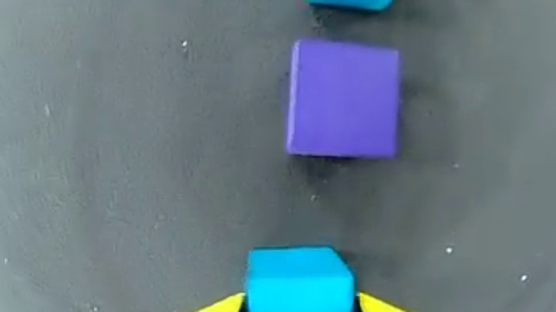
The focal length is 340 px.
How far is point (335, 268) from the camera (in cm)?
9.7
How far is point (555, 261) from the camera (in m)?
0.131
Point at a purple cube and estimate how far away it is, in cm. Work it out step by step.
Location: (343, 88)
Edges: (340, 156), (347, 43)
Size in the image = √((347 − 340)² + (156 − 43)²) = 113 px
Actual size ≈ 3.0 cm
Distance from the camera = focal length × actual size / size in the image = 340 × 3.0 / 113 = 9.0 cm
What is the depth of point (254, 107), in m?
0.112
